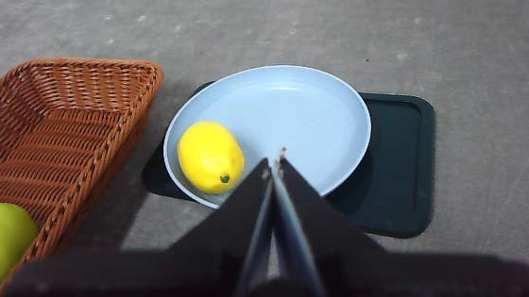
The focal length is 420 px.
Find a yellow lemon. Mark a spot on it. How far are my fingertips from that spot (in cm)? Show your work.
Where the fingertips would meet: pixel (272, 169), depth ≈ 13.4 cm
Yellow lemon: pixel (210, 154), depth ≈ 35.2 cm
Ahead = object depth - fingertip depth = 35.2 - 13.4 = 21.8 cm
Right of the fingertips ≈ -5.2 cm
Down from the fingertips ≈ 3.0 cm
Straight-line distance = sqrt(ahead^2 + right^2 + down^2) = sqrt(21.8^2 + (-5.2)^2 + 3.0^2) = 22.6 cm
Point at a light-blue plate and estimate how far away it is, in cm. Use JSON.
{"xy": [299, 109], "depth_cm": 44.5}
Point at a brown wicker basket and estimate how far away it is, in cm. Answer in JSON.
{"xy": [56, 126], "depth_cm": 48.3}
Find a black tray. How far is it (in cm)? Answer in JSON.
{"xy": [383, 197], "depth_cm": 35.9}
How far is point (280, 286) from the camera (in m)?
0.077
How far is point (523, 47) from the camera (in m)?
0.493
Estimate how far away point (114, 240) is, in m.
0.368
